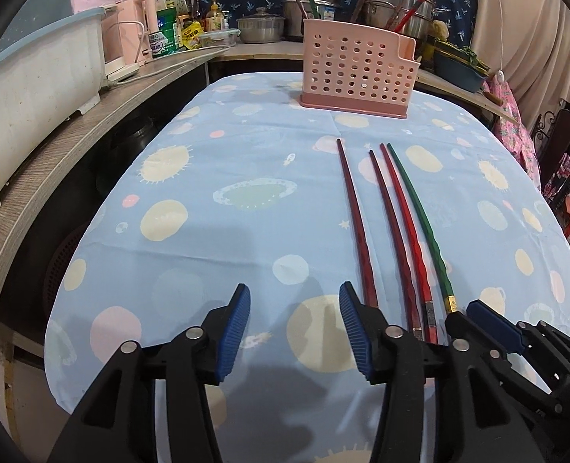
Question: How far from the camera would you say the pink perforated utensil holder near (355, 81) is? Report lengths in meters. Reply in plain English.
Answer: 0.288 meters or so.

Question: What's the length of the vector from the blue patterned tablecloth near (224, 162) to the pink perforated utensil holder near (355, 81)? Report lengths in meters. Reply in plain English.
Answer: 0.234 meters or so.

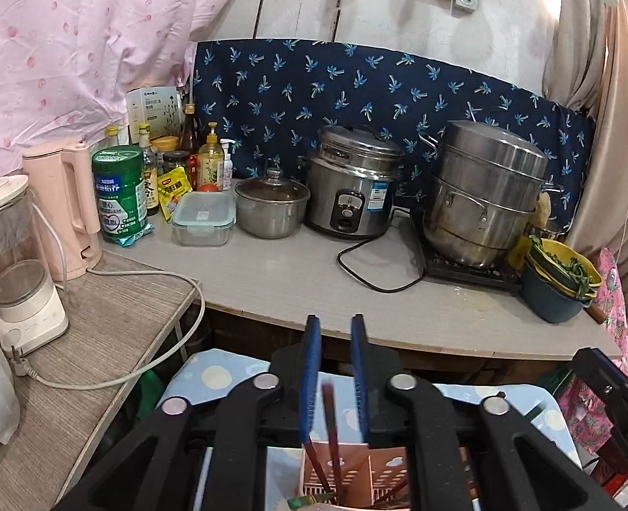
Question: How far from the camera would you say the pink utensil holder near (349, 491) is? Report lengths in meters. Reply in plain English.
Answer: 0.261 meters or so.

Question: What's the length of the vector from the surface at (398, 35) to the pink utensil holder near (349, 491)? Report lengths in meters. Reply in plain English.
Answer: 1.172 meters or so.

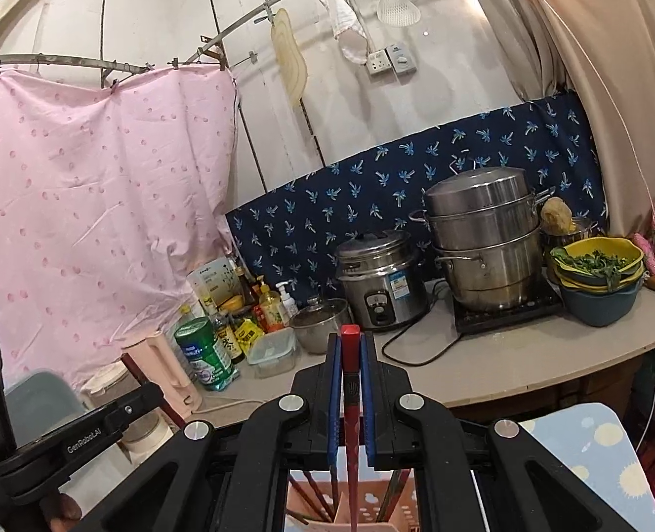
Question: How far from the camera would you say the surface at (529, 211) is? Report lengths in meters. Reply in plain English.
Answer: 0.580 meters or so.

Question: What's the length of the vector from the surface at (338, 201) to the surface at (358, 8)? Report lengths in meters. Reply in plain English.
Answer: 0.840 meters or so.

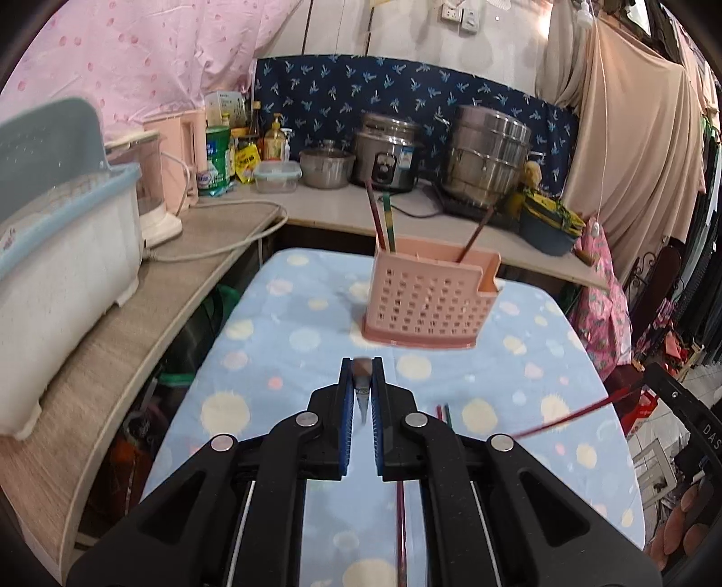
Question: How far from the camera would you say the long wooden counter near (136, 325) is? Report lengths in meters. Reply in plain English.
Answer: 0.273 meters or so.

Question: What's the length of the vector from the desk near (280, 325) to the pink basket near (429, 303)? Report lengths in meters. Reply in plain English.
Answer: 0.222 meters or so.

